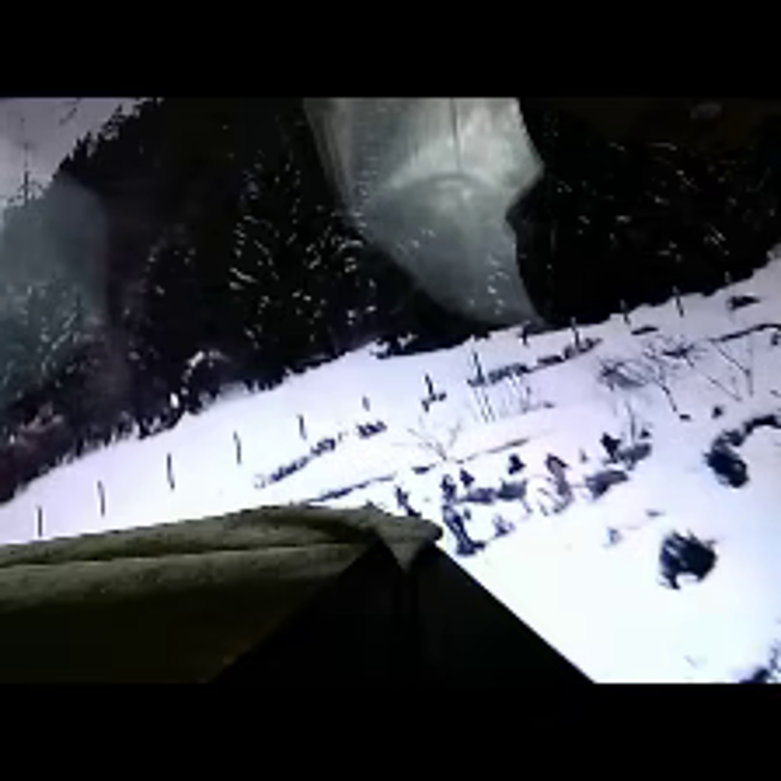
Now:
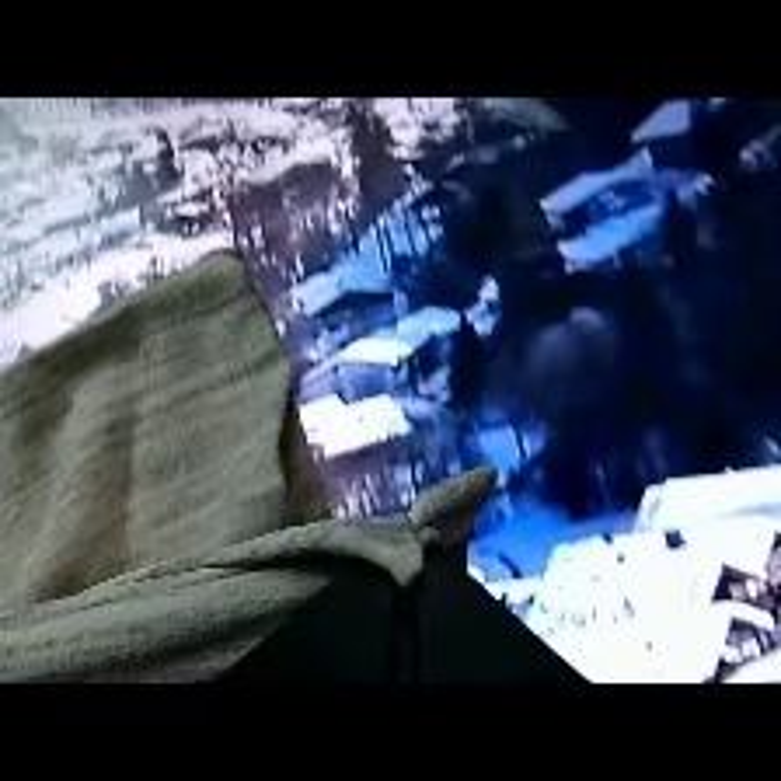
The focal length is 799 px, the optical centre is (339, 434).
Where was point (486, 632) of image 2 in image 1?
on the gripper
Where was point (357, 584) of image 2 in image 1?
on the gripper
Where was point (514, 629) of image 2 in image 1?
on the gripper
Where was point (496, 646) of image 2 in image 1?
on the gripper
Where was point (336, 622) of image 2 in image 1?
on the gripper
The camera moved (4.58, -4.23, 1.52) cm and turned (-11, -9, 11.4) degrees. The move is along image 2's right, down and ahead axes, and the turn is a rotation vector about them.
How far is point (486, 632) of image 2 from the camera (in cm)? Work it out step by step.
Same point in image 1: it moves with the camera, so can't triangulate
Depth ≈ 11.7 cm
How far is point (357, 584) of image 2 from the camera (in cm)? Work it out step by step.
Same point in image 1: it moves with the camera, so can't triangulate
Depth ≈ 13.5 cm
